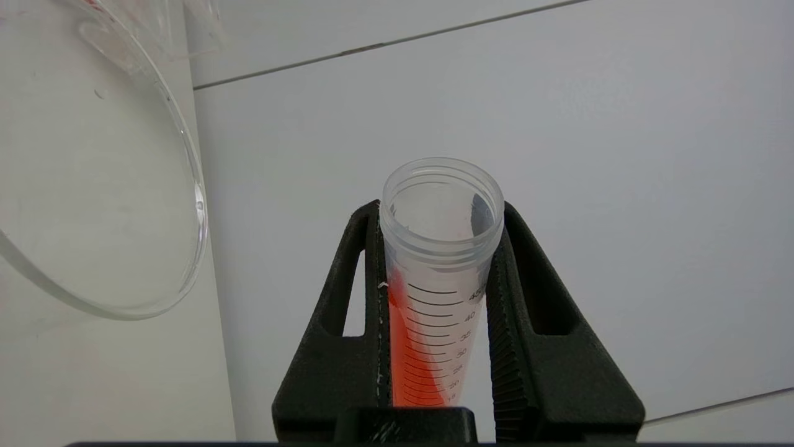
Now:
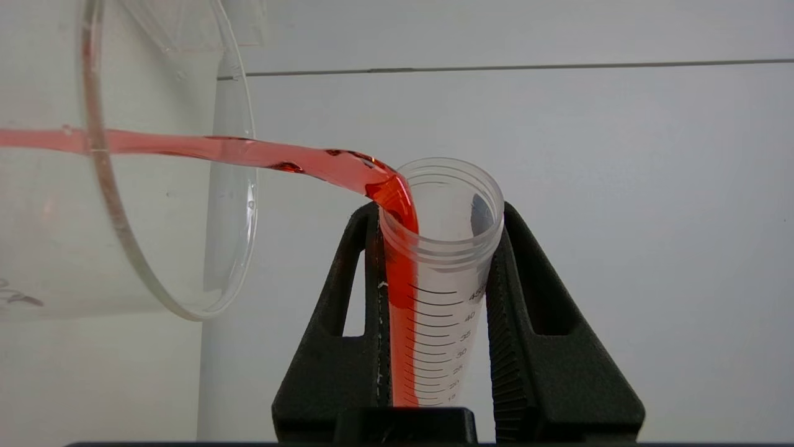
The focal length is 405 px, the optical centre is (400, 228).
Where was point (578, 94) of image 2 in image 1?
[556, 37]
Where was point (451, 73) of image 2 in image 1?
[423, 40]
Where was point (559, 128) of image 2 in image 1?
[541, 76]
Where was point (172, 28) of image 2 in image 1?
[132, 49]
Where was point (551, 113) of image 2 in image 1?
[531, 62]
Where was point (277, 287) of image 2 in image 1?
[285, 281]
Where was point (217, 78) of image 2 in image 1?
[193, 88]
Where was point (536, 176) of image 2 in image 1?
[523, 130]
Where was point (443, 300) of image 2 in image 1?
moved
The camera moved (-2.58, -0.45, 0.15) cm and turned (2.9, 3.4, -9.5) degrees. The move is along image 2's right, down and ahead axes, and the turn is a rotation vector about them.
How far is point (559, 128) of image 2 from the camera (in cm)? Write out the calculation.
Match in image 1: (541, 76)
Lens distortion: small
Without the rotation = (541, 76) rotated by (-2.9, -3.4, 9.5) degrees = (533, 124)
Shift in x = 533 - 559 = -26 px
Pixels from centre = 533 - 400 = 133 px
Depth = (focal length * move right - pixels from centre * move ahead) / shift = (405 * (-2.58) - 133 * 0.15) / (-26) = (-1044.9 - 19.95) / (-26) = -1064.85 / (-26) = 41.0 cm
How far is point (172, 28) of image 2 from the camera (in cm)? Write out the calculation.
Match in image 1: (132, 49)
Lens distortion: small
Without the rotation = (132, 49) rotated by (-2.9, -3.4, 9.5) degrees = (136, 22)
Shift in x = 136 - 172 = -36 px
Pixels from centre = 136 - 400 = -264 px
Depth = (focal length * move right - pixels from centre * move ahead) / shift = (405 * (-2.58) - (-264) * 0.15) / (-36) = (-1044.9 - (-39.6)) / (-36) = -1005.3 / (-36) = 27.9 cm
